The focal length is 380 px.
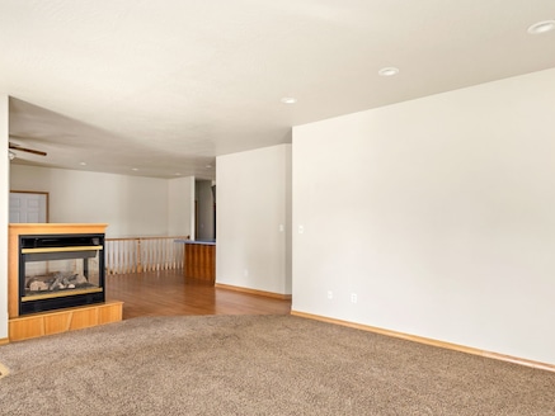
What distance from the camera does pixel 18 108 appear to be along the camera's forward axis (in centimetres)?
454

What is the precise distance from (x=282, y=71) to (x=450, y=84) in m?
1.65

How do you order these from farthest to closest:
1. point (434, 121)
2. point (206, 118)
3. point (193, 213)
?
point (193, 213), point (206, 118), point (434, 121)

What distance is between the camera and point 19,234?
4.27 metres

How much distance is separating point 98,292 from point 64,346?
1111 mm

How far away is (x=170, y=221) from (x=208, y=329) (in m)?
7.11

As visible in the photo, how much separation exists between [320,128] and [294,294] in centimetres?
230

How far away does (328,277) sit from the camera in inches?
191

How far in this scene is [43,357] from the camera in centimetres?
359

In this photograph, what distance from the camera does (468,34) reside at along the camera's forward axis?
8.79 feet

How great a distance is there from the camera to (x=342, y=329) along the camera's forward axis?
4461 mm

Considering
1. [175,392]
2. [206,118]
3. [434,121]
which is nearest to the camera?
[175,392]

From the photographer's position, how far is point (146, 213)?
1082 cm

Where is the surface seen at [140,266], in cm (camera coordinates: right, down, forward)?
(-347, 152, 979)

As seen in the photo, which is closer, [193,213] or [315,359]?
[315,359]

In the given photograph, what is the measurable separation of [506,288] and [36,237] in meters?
4.96

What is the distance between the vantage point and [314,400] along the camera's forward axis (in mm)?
2618

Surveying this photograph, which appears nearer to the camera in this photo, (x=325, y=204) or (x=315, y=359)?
(x=315, y=359)

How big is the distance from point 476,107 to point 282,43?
6.80 feet

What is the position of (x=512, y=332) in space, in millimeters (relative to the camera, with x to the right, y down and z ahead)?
(2153, 1145, 3311)

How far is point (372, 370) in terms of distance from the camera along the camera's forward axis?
3139 mm

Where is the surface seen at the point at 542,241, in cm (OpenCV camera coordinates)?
(234, 30, 320)

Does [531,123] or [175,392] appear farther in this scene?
[531,123]
